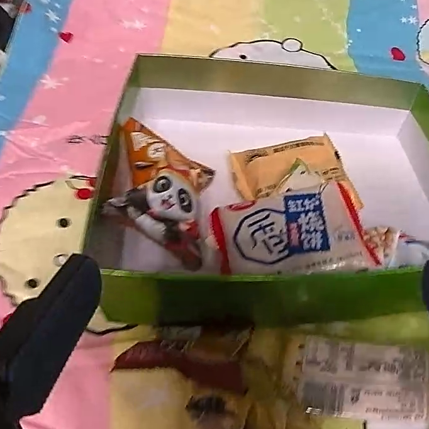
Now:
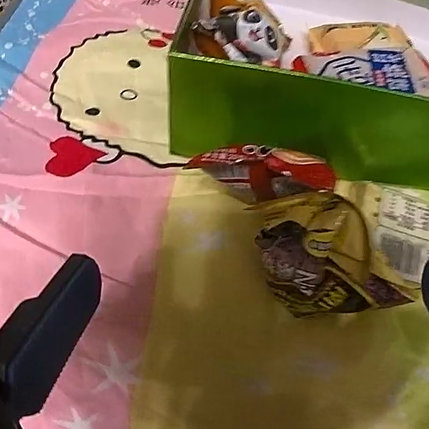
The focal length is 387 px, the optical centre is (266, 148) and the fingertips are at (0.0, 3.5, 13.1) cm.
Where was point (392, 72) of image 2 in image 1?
[307, 223]
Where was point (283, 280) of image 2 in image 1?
out of view
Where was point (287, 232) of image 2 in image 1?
[211, 406]
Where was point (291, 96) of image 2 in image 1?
[200, 290]
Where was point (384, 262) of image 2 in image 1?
[302, 418]
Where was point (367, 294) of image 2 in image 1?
out of view
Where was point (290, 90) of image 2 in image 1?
[200, 289]
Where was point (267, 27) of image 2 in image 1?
[179, 191]
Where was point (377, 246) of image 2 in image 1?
[299, 399]
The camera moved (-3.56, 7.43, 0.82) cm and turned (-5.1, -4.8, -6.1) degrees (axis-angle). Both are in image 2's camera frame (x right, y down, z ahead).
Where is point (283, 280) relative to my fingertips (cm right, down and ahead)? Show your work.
In image 1: out of view, so can't triangulate
Estimated depth ≈ 15.9 cm
Right of the camera ≈ 0.7 cm
Down from the camera ≈ 5.7 cm
Offset = (right, down, depth) − fingertips = (0.7, 5.7, 15.9) − (0.0, 3.5, 13.1) = (0.7, 2.2, 2.8) cm
Between the fingers? no
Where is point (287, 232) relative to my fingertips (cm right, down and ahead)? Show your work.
In image 1: (211, 406)
Lens distortion: too large to triangulate
Estimated depth ≈ 16.2 cm
Right of the camera = (x − centre x) × depth ÷ focal length = (287 − 266) × 16.2 ÷ 387 = 0.9 cm
Down from the camera = (y − centre y) × depth ÷ focal length = (232 − 148) × 16.2 ÷ 387 = 3.5 cm
Offset = (right, down, depth) − fingertips = (0.9, 3.5, 16.2) − (0.0, 3.5, 13.1) = (0.9, 0.0, 3.1) cm
Between the fingers? no
